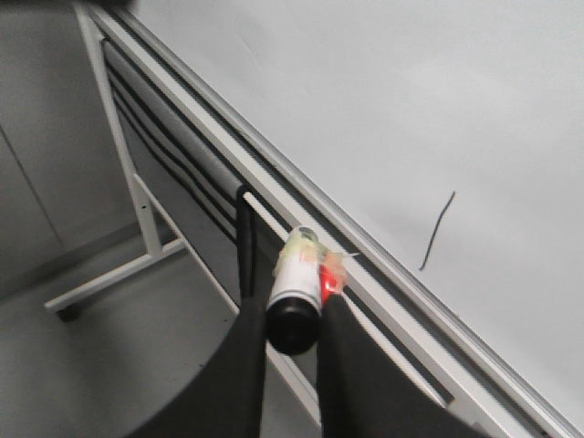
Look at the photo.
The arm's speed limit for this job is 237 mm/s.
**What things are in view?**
White table, marker-like object, dark line, dark gripper, metal frame, grey floor

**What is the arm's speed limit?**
The arm's speed limit is 237 mm/s.

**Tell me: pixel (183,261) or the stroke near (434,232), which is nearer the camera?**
The stroke near (434,232).

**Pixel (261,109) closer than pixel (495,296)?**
No.

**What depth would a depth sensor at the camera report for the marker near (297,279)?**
Roughly 11.9 centimeters.

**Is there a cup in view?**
No, no cup.

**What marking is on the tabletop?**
There is a single short, slightly curved black line on it.

